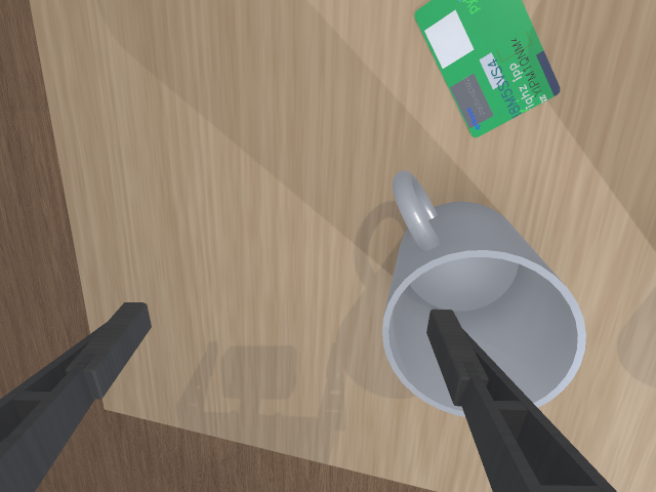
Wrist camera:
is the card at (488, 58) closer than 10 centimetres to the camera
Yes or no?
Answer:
no
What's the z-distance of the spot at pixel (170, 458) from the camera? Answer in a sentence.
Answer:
It's 135.4 centimetres away.
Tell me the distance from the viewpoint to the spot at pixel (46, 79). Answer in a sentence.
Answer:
The spot at pixel (46, 79) sits about 30.6 centimetres away.
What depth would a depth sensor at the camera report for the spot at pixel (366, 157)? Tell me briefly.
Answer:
Around 26.1 centimetres.
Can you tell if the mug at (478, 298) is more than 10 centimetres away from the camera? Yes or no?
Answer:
yes
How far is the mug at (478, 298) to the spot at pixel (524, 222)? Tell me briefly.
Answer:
~6.1 centimetres
